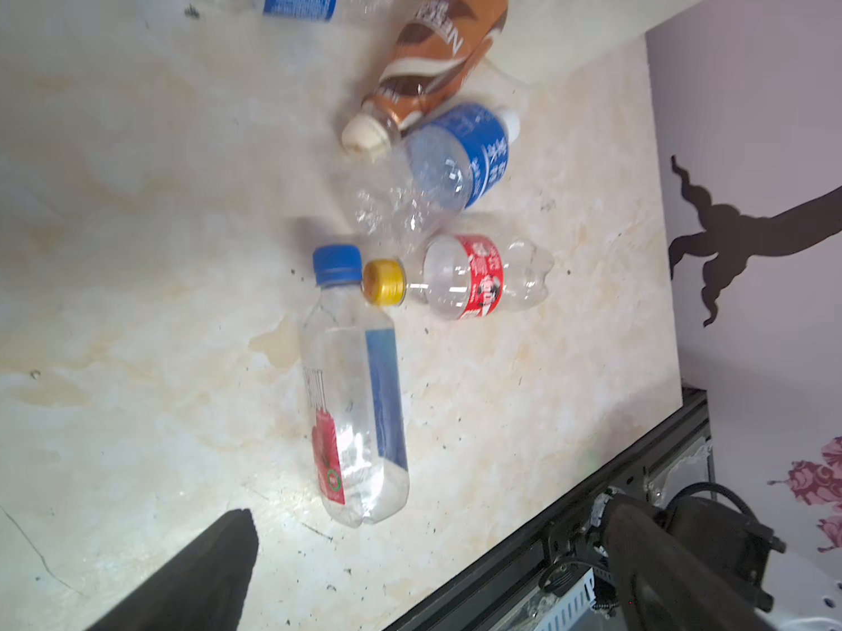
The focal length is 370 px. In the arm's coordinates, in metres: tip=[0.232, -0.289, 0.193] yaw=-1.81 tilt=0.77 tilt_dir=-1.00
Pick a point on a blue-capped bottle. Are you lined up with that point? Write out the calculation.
Blue-capped bottle: at (356, 407)
Going straight down, the gripper lands at: (269, 418)
Error right in the image ≈ 0.039 m
Error up in the image ≈ 0.010 m
Image right, in the arm's axes = (cos(yaw), sin(yaw)) = (cos(-1.81), sin(-1.81)) = (-0.237, -0.972)
Image up, in the arm's axes = (-sin(yaw), cos(yaw)) = (0.972, -0.237)
Move = error right * image right + error up * image up = 0.039 * (-0.237, -0.972) + 0.010 * (0.972, -0.237) = (0.000, -0.040) m
Target = tip + move = (0.232, -0.289) + (0.000, -0.040) = (0.232, -0.329) m
Distance to move = sqrt(0.000^2 + (-0.040)^2) = 0.040 m
Lined up (within 0.02 m)? 0.040 >= 0.02, so no
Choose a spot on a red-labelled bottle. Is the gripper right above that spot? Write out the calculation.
Red-labelled bottle: at (479, 278)
Going straight down, the gripper lands at: (269, 418)
Error right in the image ≈ 0.125 m
Error up in the image ≈ 0.089 m
Image right, in the arm's axes = (cos(yaw), sin(yaw)) = (cos(-1.81), sin(-1.81)) = (-0.237, -0.972)
Image up, in the arm's axes = (-sin(yaw), cos(yaw)) = (0.972, -0.237)
Move = error right * image right + error up * image up = 0.125 * (-0.237, -0.972) + 0.089 * (0.972, -0.237) = (0.057, -0.143) m
Target = tip + move = (0.232, -0.289) + (0.057, -0.143) = (0.289, -0.432) m
Distance to move = sqrt(0.057^2 + (-0.143)^2) = 0.154 m
Lined up (within 0.02 m)? 0.154 >= 0.02, so no
